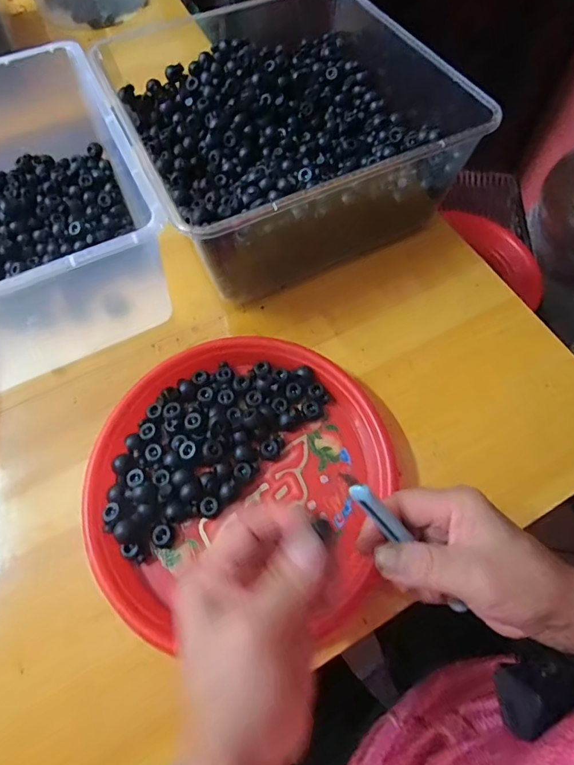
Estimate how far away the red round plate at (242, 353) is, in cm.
36.7
